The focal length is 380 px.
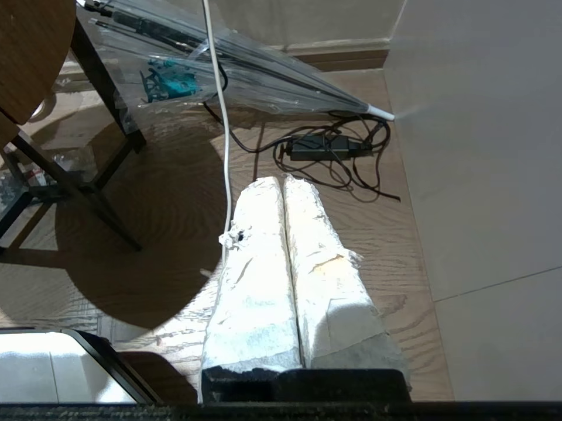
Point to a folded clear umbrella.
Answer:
(235,64)

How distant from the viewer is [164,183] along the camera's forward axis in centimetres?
76.7

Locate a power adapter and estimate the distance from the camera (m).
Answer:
(325,147), 0.750 m

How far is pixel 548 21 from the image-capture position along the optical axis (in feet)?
1.16

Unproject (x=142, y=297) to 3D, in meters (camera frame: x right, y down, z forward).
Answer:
(-0.250, 0.156, 0.651)

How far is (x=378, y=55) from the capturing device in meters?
0.75

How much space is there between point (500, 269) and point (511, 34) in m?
0.25

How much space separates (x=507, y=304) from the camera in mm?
451

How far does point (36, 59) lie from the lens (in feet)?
0.92

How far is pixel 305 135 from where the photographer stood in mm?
765

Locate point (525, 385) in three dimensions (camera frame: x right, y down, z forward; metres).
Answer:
(0.266, 0.191, 0.434)

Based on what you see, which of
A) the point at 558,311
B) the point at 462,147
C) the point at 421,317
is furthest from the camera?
the point at 421,317

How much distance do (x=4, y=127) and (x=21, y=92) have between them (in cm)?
3.1

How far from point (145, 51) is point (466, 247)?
1.886 ft

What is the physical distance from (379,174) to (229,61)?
0.35 metres

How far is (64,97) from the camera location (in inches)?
32.38

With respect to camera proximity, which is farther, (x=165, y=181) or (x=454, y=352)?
(x=165, y=181)

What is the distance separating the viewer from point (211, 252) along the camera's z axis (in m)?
0.70

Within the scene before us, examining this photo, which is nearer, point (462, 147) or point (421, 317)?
point (462, 147)
